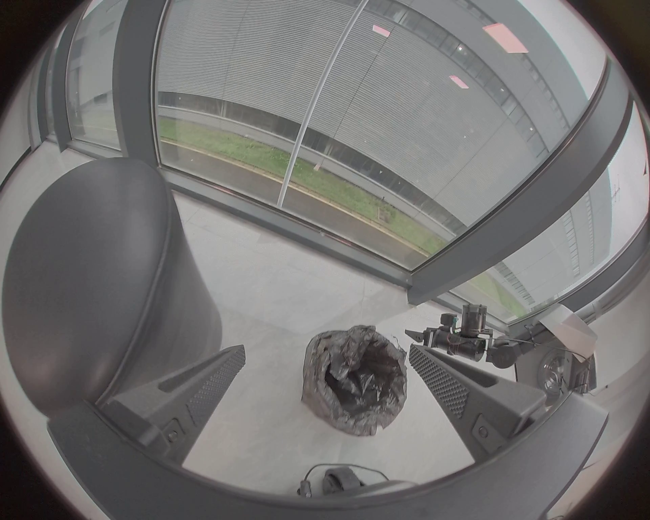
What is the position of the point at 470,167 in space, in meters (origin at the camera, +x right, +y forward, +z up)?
(0.460, 0.420, 0.299)

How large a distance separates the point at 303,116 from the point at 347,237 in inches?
19.55

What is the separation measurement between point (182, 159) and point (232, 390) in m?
0.887

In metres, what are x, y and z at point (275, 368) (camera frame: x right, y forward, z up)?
(-0.147, 0.456, -0.317)

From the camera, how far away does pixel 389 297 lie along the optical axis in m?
0.797

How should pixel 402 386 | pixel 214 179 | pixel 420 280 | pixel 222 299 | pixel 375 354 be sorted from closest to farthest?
pixel 402 386 → pixel 375 354 → pixel 222 299 → pixel 214 179 → pixel 420 280

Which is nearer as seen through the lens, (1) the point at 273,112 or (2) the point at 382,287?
(1) the point at 273,112

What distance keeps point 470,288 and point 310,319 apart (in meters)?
0.950

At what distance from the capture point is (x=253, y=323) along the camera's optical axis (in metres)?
0.502

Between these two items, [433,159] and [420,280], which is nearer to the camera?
[433,159]

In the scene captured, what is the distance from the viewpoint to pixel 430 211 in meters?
0.588

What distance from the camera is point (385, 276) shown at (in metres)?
0.805

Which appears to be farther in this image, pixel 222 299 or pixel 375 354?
pixel 222 299

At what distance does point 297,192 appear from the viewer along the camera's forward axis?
0.639 metres

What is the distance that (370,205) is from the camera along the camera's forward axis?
24.69 inches

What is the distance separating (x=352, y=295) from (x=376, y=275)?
0.173 meters

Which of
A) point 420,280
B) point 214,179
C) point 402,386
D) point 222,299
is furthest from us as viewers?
point 420,280

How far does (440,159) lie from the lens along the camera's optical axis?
43.7 centimetres

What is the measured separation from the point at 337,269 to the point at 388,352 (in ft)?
1.404

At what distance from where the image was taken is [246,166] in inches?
22.69

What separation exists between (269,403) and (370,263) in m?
0.654

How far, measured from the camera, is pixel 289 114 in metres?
0.420

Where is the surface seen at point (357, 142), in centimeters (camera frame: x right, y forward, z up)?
(9.4, 46.0, 35.3)
